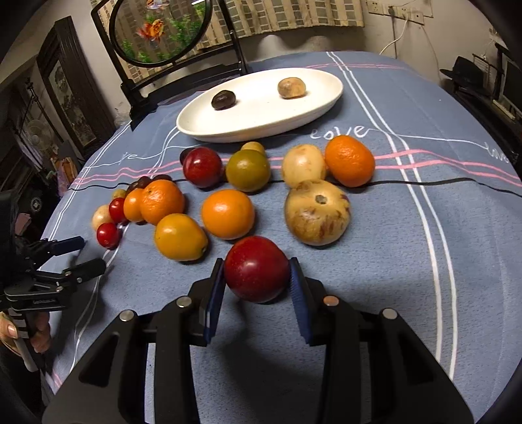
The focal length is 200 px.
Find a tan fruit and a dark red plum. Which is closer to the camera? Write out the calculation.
Tan fruit: pixel (291, 87), depth ≈ 25.7 cm
Dark red plum: pixel (256, 268), depth ≈ 9.8 cm
Comparison: 9.8 < 25.7
Closer to the camera: dark red plum
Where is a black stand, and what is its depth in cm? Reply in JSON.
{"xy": [235, 45], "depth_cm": 34.0}
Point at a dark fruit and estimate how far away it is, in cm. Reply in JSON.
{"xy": [223, 100], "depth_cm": 29.5}
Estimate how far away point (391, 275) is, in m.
0.103
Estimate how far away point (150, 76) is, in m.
0.913
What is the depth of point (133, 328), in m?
0.055
